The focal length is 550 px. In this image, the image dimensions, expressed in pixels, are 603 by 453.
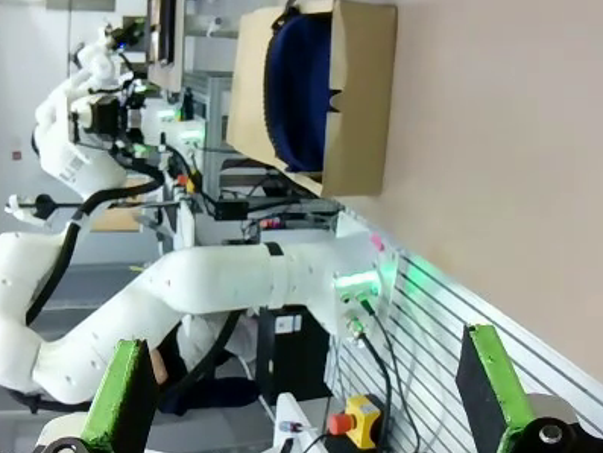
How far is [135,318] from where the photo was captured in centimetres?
85.1

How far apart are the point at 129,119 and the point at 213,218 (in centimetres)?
185.1

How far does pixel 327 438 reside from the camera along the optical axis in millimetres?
1043

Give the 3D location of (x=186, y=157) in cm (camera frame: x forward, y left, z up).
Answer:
(260.2, 55.2, 33.1)

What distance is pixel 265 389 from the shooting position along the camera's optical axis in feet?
8.772

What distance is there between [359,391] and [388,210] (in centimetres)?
53.0

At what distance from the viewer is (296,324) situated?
2535 millimetres

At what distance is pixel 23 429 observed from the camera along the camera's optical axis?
11.171 ft

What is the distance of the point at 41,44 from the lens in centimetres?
491.4

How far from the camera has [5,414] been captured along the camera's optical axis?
11.448ft

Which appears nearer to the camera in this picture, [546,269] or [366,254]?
[546,269]

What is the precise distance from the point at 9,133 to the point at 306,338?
4110 mm

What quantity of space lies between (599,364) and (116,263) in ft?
18.918

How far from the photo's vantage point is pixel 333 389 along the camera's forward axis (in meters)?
1.219

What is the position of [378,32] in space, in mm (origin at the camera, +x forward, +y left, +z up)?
(636, -95, 232)

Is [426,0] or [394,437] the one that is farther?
[394,437]

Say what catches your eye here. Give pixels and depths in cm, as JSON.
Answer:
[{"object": "pouch", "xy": [296, 85], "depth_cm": 71.4}, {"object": "box", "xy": [359, 88], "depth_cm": 64.8}]

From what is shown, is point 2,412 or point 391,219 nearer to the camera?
point 391,219
